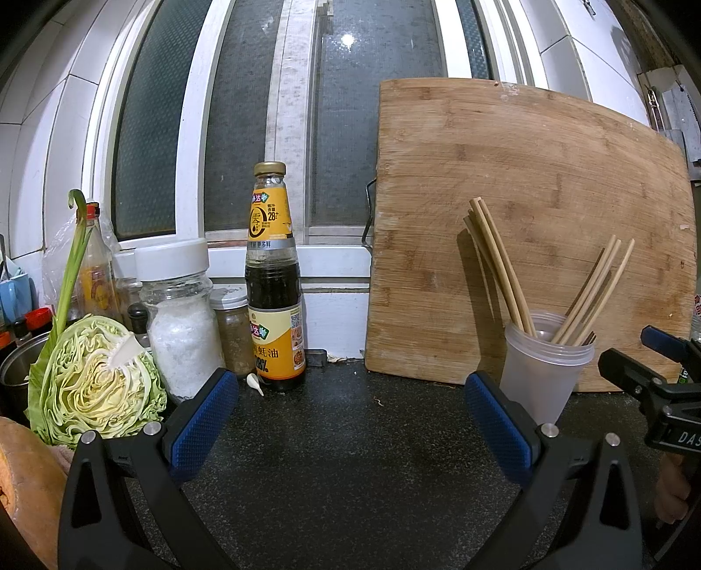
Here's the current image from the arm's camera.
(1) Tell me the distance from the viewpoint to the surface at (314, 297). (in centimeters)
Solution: around 33.5 cm
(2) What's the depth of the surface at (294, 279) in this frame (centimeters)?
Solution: around 26.4 cm
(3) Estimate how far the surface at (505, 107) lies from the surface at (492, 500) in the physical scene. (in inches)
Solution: around 15.6 in
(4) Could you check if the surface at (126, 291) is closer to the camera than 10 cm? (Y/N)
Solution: N
